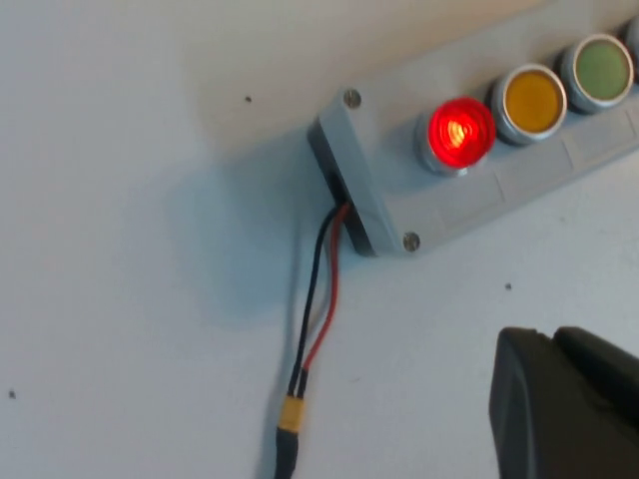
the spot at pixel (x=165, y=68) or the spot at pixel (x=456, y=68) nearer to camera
The spot at pixel (x=456, y=68).

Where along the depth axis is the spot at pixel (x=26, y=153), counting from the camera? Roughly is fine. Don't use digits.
Twenty-eight centimetres.

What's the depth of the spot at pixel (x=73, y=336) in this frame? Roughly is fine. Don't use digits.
Twenty-eight centimetres.

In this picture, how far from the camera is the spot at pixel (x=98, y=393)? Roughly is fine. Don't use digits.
Twenty-eight centimetres.

